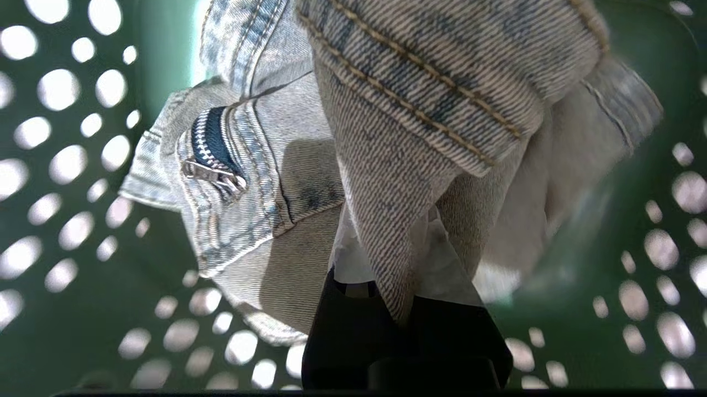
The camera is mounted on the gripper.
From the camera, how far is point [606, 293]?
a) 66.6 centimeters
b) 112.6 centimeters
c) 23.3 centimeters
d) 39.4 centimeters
c
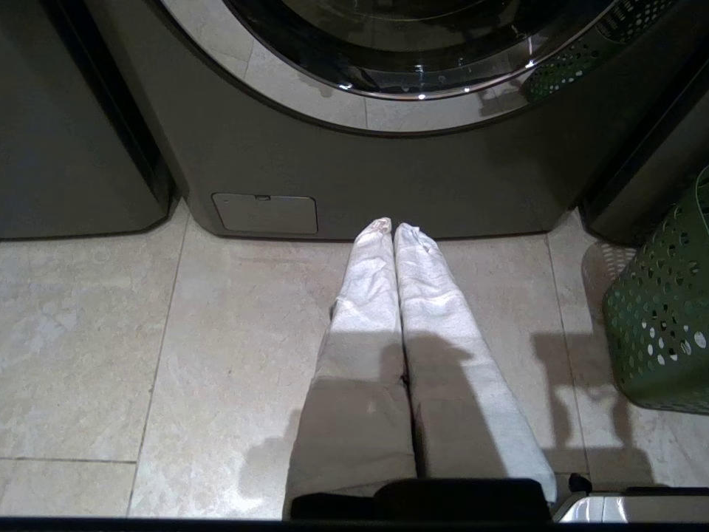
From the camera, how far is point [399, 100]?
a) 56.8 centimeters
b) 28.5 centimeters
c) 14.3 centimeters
a
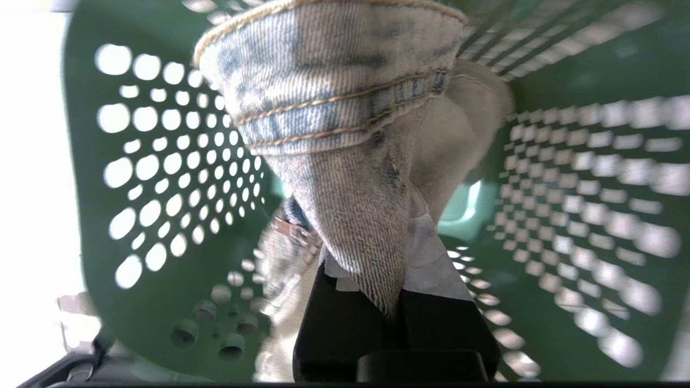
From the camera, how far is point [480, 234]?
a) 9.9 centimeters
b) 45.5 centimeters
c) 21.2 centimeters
b
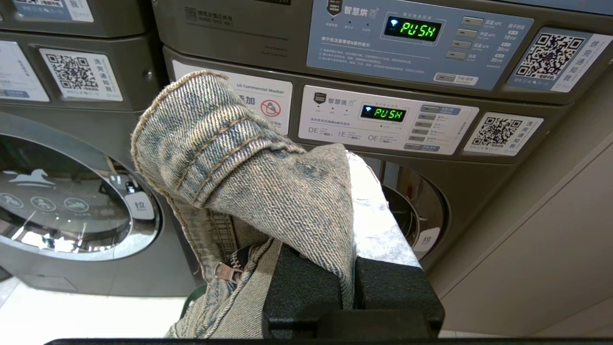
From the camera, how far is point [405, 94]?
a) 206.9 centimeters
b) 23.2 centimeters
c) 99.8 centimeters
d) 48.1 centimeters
d
